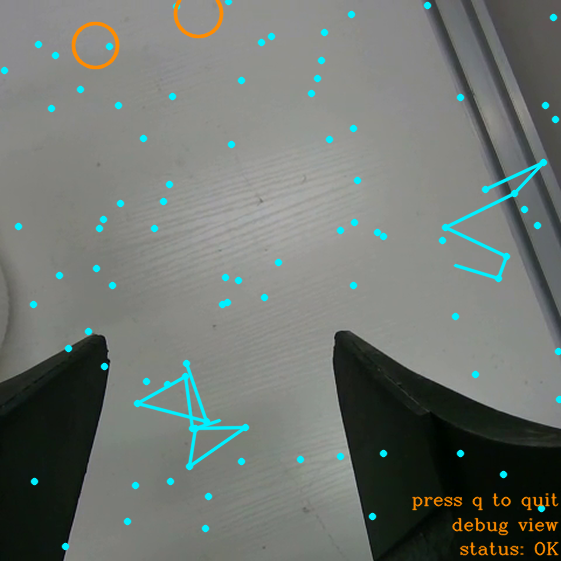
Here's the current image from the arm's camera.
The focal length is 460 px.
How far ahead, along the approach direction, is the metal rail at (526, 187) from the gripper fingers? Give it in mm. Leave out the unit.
210
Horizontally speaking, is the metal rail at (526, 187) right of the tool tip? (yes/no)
Yes.
